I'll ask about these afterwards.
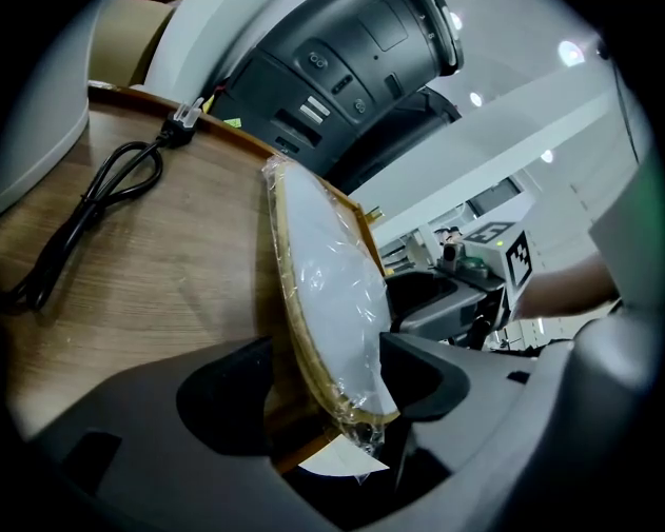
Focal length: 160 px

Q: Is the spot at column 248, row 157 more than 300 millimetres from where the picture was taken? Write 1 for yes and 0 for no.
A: 0
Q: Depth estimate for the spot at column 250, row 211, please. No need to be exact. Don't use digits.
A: One hundred twenty-nine millimetres
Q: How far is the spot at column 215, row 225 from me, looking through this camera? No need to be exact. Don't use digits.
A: One hundred two millimetres
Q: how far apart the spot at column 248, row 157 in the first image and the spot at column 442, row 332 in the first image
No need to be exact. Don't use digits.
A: Two hundred fifty-one millimetres
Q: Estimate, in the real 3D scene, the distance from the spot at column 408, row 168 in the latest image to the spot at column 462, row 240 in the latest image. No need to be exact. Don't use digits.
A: Five hundred forty-four millimetres
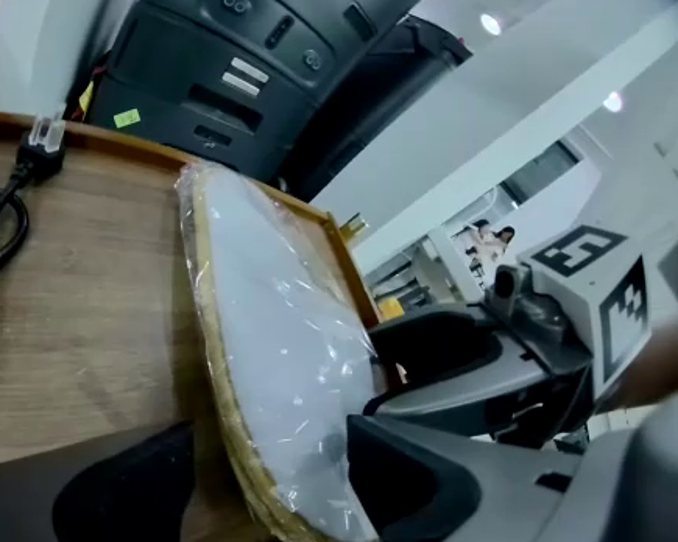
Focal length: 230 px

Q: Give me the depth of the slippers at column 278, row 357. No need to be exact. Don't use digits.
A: Ninety-seven millimetres
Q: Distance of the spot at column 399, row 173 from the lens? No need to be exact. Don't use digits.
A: Six hundred eleven millimetres
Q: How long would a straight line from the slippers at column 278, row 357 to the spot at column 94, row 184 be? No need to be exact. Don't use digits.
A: One hundred sixty-four millimetres
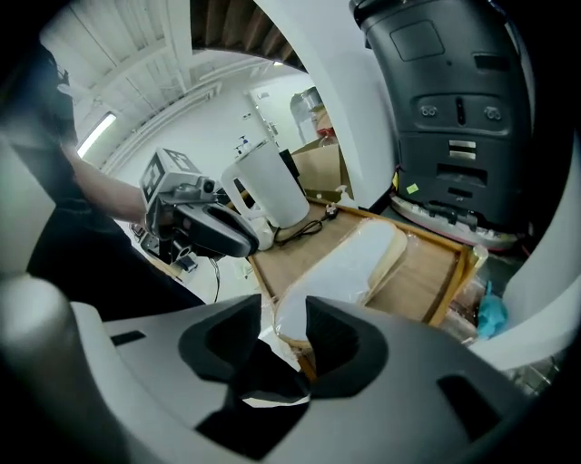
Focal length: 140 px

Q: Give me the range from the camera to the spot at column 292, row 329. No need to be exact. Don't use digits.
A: One hundred sixty-five millimetres
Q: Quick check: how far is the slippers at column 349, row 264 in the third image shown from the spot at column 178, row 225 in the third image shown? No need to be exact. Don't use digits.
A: Two hundred fifty-two millimetres
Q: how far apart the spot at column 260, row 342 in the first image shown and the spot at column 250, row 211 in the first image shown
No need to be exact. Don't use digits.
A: One hundred twelve millimetres
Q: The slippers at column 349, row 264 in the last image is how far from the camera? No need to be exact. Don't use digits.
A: Two hundred six millimetres
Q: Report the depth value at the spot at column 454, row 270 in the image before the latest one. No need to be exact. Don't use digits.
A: Seven hundred nine millimetres
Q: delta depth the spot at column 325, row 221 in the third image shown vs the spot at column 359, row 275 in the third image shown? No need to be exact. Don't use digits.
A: One hundred eighty-seven millimetres
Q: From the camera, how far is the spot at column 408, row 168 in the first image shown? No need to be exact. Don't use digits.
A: Five hundred forty-three millimetres
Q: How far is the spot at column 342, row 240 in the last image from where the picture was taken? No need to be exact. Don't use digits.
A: Two hundred eighty-four millimetres
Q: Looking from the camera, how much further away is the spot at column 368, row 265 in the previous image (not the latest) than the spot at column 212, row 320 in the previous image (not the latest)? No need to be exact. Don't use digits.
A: Six hundred ninety-three millimetres
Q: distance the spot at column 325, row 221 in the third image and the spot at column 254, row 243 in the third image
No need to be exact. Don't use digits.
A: Two hundred fifty-four millimetres
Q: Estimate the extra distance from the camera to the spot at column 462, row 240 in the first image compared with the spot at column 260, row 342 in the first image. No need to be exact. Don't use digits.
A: Ninety-two millimetres
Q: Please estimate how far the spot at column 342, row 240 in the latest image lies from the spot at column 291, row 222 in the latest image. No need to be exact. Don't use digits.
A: One hundred ninety-two millimetres
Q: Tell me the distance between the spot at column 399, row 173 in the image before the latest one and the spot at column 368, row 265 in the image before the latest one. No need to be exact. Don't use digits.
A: Two hundred ninety-four millimetres
